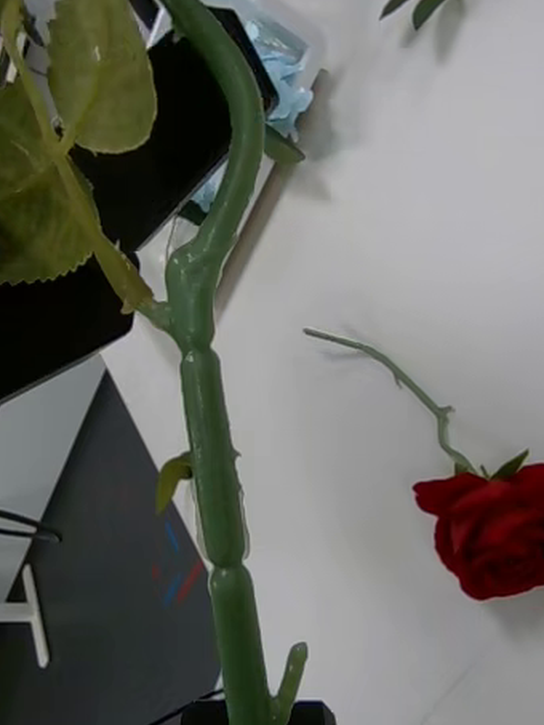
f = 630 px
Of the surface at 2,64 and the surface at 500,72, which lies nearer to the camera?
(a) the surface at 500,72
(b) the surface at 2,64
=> (a)
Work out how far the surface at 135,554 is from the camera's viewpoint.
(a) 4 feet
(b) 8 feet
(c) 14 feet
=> (b)
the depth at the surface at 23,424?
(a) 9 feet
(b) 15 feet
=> (a)
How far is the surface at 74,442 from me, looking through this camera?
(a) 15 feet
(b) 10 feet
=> (b)
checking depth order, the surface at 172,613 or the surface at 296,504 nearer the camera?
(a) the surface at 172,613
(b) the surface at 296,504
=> (b)
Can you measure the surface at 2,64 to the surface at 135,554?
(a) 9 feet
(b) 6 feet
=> (b)
